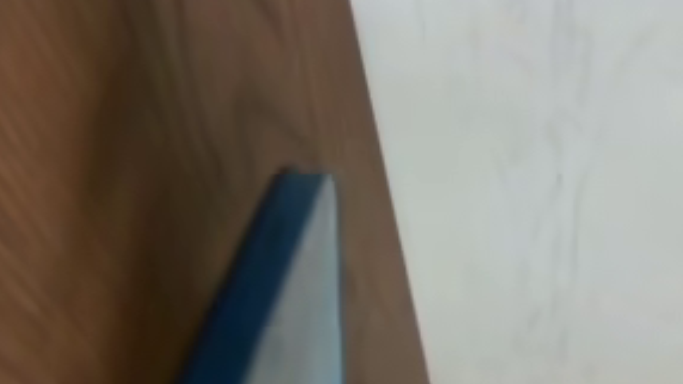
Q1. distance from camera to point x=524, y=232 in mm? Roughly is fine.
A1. 584mm

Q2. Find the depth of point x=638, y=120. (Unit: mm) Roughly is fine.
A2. 444mm

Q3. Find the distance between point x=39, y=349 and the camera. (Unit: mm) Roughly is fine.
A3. 376mm

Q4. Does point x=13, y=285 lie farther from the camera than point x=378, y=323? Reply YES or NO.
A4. NO

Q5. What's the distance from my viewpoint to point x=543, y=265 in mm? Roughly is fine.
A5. 602mm

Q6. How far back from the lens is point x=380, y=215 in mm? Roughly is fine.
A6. 650mm

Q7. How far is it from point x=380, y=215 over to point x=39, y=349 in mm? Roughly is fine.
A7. 335mm

